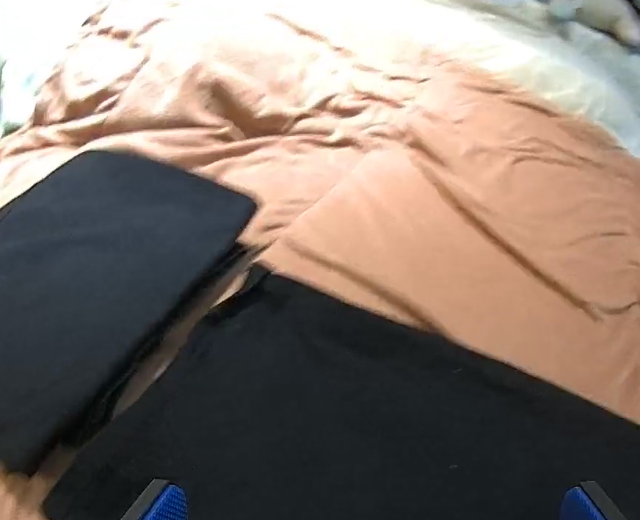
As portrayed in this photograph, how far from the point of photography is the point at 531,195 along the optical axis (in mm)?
571

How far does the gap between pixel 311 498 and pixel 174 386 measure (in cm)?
11.5

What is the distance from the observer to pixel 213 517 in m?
0.224

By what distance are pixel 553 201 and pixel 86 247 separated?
56.6cm

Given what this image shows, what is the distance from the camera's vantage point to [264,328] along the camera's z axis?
1.065 feet

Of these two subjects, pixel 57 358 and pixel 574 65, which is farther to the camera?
pixel 574 65

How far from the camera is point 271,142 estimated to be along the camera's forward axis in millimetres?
570

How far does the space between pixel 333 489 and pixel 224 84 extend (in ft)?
1.547

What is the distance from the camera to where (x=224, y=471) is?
9.67 inches

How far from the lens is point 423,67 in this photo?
33.80 inches

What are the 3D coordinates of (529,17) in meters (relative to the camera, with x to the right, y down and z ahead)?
(0.637, -0.830, 1.224)

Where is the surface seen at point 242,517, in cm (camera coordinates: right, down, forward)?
(-4.8, 14.4, 22.7)

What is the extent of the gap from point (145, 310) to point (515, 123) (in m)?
0.712

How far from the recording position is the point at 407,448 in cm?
27.3

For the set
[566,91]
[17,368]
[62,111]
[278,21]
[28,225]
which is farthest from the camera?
[566,91]

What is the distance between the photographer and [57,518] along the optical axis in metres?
0.194

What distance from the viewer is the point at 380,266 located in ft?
1.397

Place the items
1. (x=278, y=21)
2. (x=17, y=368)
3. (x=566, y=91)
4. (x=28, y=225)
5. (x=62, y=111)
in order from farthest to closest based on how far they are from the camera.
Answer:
1. (x=566, y=91)
2. (x=278, y=21)
3. (x=62, y=111)
4. (x=28, y=225)
5. (x=17, y=368)

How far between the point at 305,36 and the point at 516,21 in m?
0.861

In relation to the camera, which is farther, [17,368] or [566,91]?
[566,91]

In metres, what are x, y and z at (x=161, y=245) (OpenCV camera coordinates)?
(-0.127, -0.015, 0.351)

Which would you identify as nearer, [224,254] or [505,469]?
[505,469]

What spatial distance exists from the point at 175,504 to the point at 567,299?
0.462 m
